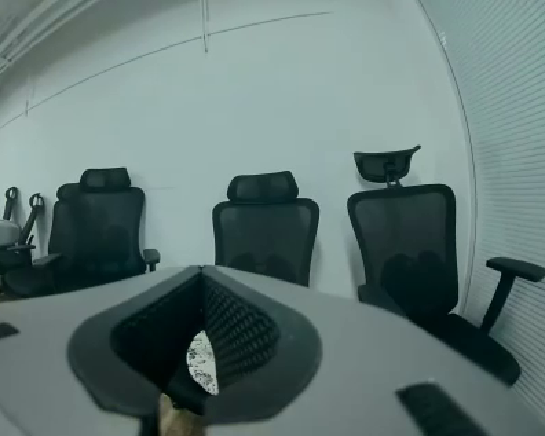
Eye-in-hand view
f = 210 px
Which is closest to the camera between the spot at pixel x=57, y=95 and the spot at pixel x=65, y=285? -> spot at pixel x=65, y=285
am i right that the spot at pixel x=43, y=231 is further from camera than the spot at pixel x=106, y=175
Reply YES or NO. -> YES.
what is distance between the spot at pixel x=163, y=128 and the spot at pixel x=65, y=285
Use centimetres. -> 117.3
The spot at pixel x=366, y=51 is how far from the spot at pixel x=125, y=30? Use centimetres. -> 190.2
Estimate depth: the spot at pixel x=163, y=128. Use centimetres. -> 112.2
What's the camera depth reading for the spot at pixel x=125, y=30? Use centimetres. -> 99.2
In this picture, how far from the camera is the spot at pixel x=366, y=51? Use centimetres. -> 102.7
